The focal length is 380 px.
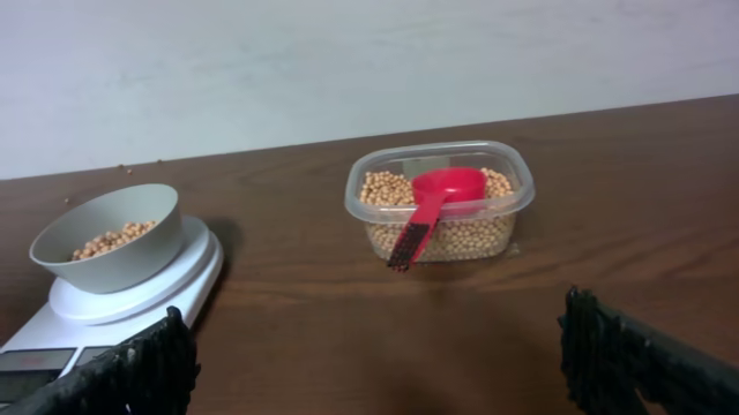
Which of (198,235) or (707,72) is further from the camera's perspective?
(707,72)

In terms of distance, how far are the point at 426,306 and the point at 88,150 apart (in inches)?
25.87

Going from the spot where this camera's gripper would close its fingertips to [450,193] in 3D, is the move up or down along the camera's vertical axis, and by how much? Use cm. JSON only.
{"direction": "up", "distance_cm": 4.5}

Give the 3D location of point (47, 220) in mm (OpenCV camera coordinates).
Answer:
(-454, 22, 530)

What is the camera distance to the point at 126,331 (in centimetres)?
29.7

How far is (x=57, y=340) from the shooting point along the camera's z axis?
0.30 m

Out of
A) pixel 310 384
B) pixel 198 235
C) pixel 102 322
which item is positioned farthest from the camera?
pixel 198 235

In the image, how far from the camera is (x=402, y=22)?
1.687 ft

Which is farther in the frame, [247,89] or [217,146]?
[217,146]

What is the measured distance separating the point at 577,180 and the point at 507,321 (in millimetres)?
224

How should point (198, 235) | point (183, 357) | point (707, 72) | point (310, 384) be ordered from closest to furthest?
1. point (183, 357)
2. point (310, 384)
3. point (198, 235)
4. point (707, 72)

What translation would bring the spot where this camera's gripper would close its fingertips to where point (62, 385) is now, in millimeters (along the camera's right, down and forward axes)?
(-54, -3, -29)

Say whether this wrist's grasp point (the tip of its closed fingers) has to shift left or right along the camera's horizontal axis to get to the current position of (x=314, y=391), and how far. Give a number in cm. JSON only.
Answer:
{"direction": "left", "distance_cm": 3.5}

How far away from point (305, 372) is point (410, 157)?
0.736 feet

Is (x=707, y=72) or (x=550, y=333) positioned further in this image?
(x=707, y=72)

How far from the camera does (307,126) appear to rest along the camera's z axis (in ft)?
1.99

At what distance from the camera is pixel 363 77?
559mm

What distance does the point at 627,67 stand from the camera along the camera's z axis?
535 millimetres

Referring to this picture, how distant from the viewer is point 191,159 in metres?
0.64

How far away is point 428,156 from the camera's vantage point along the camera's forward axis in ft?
1.25

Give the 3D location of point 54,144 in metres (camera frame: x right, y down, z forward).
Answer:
(-0.539, -0.106, 0.642)

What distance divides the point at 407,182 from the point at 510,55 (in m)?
0.29

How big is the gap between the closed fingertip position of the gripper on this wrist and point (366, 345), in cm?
20.1

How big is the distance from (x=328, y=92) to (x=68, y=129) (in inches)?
17.66

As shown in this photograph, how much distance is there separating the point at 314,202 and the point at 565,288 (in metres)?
0.29

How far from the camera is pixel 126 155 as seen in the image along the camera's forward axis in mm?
647

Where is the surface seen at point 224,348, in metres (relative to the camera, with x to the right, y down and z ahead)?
(-0.113, 0.115, 0.299)
